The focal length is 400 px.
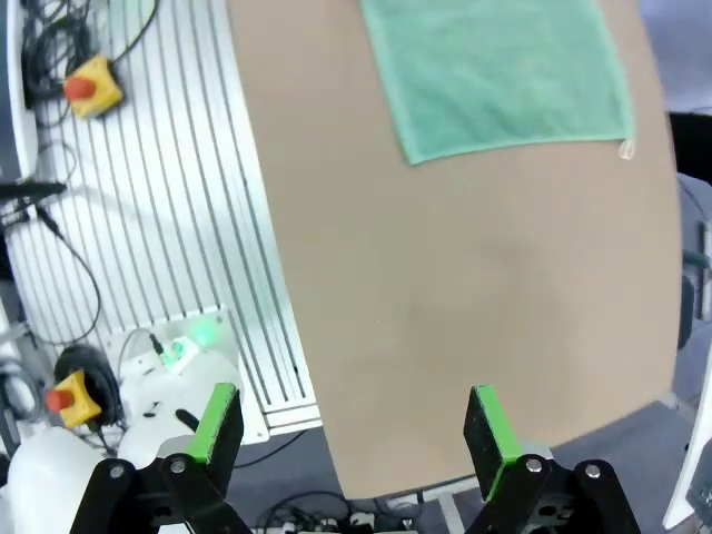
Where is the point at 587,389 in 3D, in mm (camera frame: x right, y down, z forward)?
(350, 173, 526)

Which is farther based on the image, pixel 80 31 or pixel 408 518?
pixel 408 518

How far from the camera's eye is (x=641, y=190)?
0.468 m

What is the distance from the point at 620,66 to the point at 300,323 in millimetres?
567

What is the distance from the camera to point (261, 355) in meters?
0.618

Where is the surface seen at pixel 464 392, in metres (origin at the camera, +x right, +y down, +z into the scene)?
(0.141, 0.153, 0.505)

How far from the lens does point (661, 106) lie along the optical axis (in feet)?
1.462

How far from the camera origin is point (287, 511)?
159.7 cm

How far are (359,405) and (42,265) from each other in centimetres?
59.4

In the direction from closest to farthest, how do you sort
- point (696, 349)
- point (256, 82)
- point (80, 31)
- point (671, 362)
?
point (256, 82) → point (80, 31) → point (671, 362) → point (696, 349)

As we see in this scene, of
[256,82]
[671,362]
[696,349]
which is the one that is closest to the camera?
[256,82]

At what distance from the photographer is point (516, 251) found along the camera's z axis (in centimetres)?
47.0

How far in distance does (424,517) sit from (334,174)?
1.754m

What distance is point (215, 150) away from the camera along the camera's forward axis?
0.550 meters

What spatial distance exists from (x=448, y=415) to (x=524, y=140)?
1.206ft

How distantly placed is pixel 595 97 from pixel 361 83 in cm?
31.8

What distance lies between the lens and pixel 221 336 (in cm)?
59.5

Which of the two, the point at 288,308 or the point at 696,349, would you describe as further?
the point at 696,349

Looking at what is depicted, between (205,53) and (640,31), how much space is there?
0.673m

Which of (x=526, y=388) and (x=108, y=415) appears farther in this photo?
(x=108, y=415)

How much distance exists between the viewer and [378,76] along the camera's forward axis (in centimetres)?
41.7

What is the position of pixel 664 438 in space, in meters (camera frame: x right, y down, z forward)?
(1.825, 0.966, 1.745)

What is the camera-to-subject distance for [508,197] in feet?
1.496
